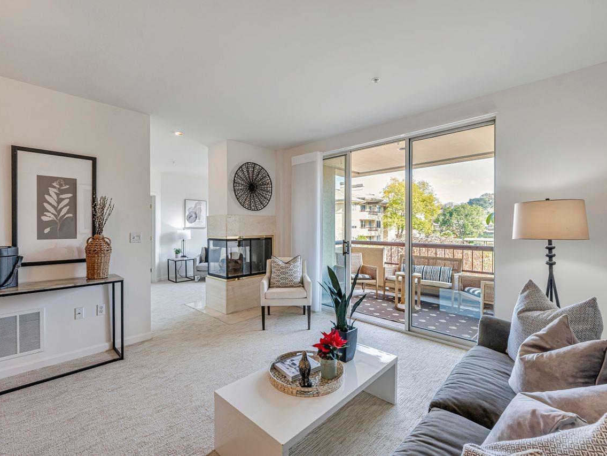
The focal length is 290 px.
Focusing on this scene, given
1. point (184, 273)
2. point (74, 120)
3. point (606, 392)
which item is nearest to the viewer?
point (606, 392)

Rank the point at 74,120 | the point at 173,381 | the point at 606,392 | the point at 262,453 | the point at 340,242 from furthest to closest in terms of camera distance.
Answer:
the point at 340,242
the point at 74,120
the point at 173,381
the point at 262,453
the point at 606,392

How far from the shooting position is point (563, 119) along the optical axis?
2500 millimetres

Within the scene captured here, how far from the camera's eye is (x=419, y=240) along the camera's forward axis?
371 centimetres

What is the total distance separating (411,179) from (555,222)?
5.13ft

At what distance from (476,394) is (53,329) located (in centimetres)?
332

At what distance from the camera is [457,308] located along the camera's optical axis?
3432 mm

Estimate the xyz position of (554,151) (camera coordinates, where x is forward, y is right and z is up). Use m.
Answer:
(2.54, 2.13, 0.65)

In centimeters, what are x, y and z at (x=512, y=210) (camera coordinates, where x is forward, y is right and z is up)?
(274, 192, 16)

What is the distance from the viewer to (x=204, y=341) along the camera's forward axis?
3.15 meters

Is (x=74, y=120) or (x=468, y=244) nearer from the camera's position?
(x=74, y=120)

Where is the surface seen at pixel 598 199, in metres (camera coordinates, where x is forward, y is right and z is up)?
(2.37, 2.33, 0.22)

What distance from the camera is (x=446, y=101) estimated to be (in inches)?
118

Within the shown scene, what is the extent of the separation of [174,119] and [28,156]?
1.44 m

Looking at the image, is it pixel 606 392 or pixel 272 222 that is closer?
pixel 606 392

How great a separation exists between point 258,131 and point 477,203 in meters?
2.78

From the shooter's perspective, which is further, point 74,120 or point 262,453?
point 74,120

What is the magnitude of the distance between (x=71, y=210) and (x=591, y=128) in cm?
457

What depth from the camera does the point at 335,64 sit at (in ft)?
7.55

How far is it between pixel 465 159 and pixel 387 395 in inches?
107

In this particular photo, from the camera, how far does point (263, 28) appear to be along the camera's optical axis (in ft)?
6.19

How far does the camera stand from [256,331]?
11.3 feet

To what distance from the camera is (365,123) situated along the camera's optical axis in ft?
11.9
